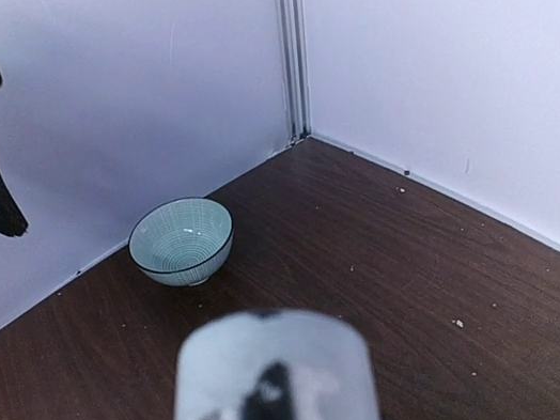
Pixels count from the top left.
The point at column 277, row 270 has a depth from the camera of 38.7 cm.
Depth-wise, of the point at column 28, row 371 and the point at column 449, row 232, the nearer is the point at column 28, row 371.
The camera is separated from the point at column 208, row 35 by 45.9 cm.
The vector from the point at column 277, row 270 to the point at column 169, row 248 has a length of 12.3 cm.
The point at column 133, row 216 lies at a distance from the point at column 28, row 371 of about 25.9 cm.
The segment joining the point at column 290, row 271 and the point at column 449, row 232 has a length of 19.8 cm.
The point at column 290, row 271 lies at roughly 38.4 cm from the camera.
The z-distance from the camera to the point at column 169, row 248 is 39.3 cm.
